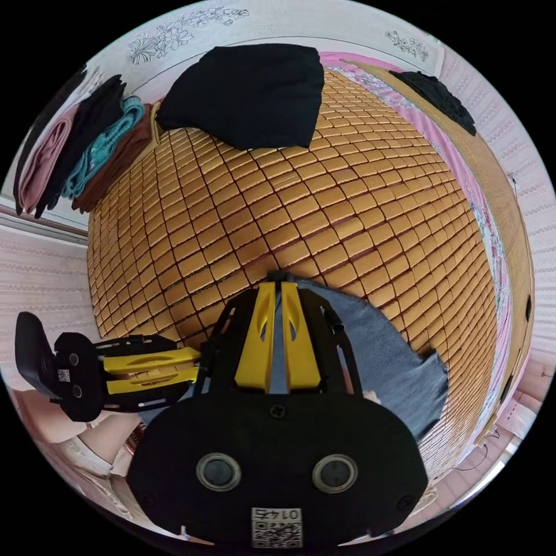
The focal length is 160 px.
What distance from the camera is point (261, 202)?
229mm

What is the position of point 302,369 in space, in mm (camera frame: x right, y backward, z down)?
(11, -63, 36)

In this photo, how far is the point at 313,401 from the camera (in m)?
0.05

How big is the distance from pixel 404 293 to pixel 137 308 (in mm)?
473

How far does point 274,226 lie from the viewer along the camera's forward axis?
8.95 inches

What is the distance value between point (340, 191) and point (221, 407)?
288 millimetres

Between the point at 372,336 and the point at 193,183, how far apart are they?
1.290 ft

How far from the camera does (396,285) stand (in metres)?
0.22

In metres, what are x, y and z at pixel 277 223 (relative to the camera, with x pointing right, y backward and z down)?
(0.001, -0.227, -0.088)

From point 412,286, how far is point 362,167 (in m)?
0.23

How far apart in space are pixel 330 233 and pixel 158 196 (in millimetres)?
328

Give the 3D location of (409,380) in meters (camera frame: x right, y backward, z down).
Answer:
(0.249, -0.211, 0.181)

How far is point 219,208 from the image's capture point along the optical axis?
0.762 ft

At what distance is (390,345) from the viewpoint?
0.702 feet

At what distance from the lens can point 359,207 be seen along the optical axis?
22.3cm

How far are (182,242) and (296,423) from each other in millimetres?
275

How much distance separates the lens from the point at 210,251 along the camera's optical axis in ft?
0.76

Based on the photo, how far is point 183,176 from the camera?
240mm
